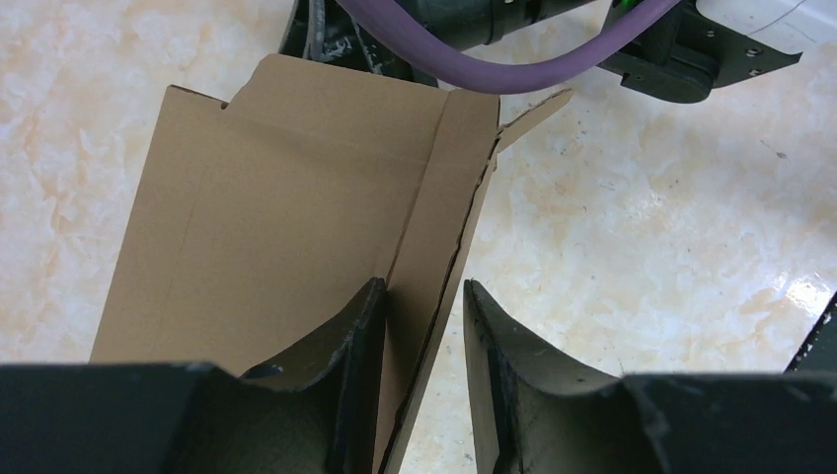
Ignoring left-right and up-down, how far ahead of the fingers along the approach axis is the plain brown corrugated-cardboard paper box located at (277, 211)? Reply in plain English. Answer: 0.039 metres in the pointing direction.
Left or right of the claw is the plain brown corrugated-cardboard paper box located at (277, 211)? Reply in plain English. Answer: Left.
